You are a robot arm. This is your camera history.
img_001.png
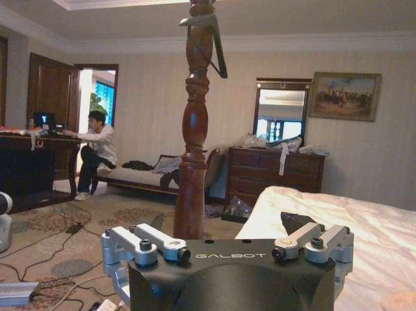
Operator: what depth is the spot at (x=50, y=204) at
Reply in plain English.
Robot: The distance between the lens and the spot at (x=50, y=204) is 2.96 m.
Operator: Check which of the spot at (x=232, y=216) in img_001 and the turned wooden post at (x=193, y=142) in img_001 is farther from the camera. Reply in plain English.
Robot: Ranking the spot at (x=232, y=216) in img_001 and the turned wooden post at (x=193, y=142) in img_001 by depth, the farther comes out as the spot at (x=232, y=216) in img_001.
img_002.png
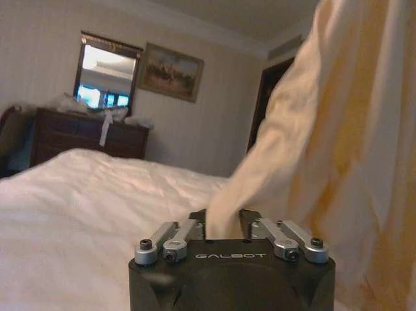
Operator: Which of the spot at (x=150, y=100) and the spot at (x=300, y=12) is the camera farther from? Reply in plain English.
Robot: Between the spot at (x=150, y=100) and the spot at (x=300, y=12), the object deeper in the scene is the spot at (x=150, y=100).
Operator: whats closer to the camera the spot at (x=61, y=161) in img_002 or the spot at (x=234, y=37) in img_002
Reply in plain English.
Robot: Between the spot at (x=61, y=161) in img_002 and the spot at (x=234, y=37) in img_002, the one closer to the camera is the spot at (x=61, y=161) in img_002.
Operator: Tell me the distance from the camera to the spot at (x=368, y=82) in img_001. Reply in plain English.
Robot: Relative to the camera, the spot at (x=368, y=82) in img_001 sits at a depth of 3.35 m.
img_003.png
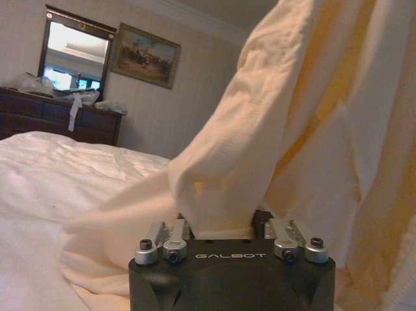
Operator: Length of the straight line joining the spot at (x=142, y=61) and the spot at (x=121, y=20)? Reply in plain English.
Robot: The 3D distance between the spot at (x=142, y=61) and the spot at (x=121, y=20) comes to 0.54 m.
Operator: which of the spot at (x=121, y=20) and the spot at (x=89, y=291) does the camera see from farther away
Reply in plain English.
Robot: Looking at the spot at (x=121, y=20) and the spot at (x=89, y=291), the one further back is the spot at (x=121, y=20).
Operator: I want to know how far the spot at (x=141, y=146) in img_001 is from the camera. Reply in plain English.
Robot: From the lens, the spot at (x=141, y=146) in img_001 is about 4.33 m away.
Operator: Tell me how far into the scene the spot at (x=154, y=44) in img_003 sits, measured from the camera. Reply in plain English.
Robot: The distance from the camera to the spot at (x=154, y=44) in img_003 is 3.42 m.
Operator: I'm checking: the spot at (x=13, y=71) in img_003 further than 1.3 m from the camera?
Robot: yes
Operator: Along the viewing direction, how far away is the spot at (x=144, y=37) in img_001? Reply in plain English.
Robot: The depth of the spot at (x=144, y=37) in img_001 is 4.20 m.
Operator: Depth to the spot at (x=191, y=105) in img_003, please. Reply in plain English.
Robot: The spot at (x=191, y=105) in img_003 sits 3.76 m from the camera.
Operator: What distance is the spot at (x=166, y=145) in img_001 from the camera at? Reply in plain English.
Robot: From the lens, the spot at (x=166, y=145) in img_001 is about 4.20 m away.
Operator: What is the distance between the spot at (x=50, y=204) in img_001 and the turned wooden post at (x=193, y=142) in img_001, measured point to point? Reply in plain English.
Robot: The straight-line distance between the spot at (x=50, y=204) in img_001 and the turned wooden post at (x=193, y=142) in img_001 is 2.88 m.
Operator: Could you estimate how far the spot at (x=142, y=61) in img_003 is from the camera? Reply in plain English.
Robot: The spot at (x=142, y=61) in img_003 sits 3.39 m from the camera.
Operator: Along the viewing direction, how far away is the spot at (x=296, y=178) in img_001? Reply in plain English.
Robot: The spot at (x=296, y=178) in img_001 has a depth from the camera of 3.18 m.
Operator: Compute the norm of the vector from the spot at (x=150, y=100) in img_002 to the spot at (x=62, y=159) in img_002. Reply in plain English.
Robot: The segment joining the spot at (x=150, y=100) in img_002 and the spot at (x=62, y=159) in img_002 has a length of 2.50 m.
